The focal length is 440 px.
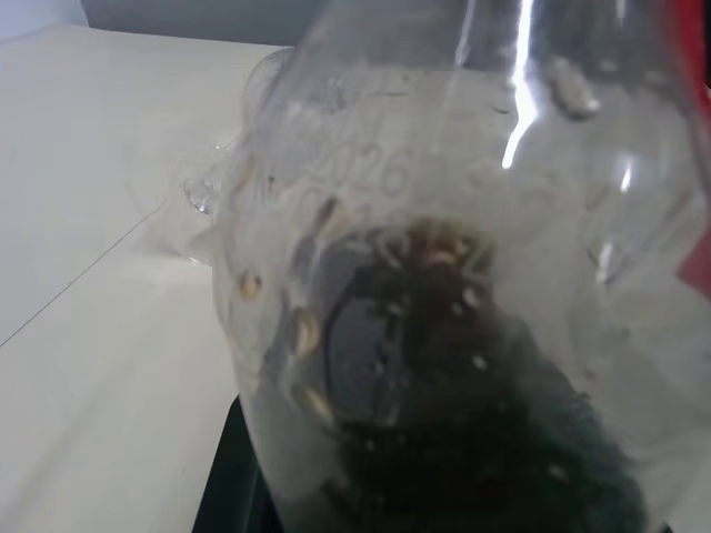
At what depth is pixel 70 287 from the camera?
20.4 cm

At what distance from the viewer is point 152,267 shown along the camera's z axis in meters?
0.214

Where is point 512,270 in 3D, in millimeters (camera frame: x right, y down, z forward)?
(60, 0, 168)

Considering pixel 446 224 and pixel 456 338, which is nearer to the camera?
pixel 456 338

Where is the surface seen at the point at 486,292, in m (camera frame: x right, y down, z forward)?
(0.046, 0.008, 0.154)

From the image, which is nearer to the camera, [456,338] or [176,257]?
[456,338]

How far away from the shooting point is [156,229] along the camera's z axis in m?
0.234

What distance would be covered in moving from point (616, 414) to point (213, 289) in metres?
0.164

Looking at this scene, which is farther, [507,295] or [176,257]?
[176,257]

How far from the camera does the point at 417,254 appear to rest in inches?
6.18

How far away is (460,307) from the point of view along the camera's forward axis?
12.6cm

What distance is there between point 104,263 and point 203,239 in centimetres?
4.9

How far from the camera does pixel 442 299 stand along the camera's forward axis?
0.125 meters

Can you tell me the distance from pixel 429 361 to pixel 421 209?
0.360ft

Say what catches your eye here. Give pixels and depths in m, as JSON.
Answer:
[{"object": "dark brown cola-like liquid", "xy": [444, 378], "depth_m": 0.091}]

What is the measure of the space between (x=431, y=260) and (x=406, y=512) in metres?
0.098

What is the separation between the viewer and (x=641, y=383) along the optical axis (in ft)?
0.447

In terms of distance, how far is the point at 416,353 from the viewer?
3.72 inches
